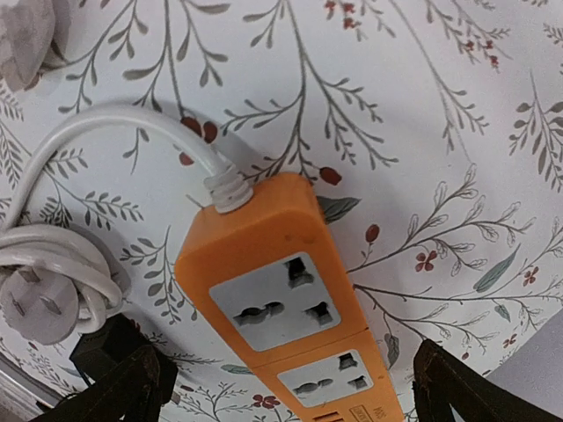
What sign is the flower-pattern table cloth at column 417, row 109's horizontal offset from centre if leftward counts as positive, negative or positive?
negative
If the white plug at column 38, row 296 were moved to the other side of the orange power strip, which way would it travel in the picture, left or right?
right
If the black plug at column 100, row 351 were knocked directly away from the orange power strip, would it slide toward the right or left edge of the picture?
left
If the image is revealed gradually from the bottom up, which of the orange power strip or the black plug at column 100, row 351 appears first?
the black plug
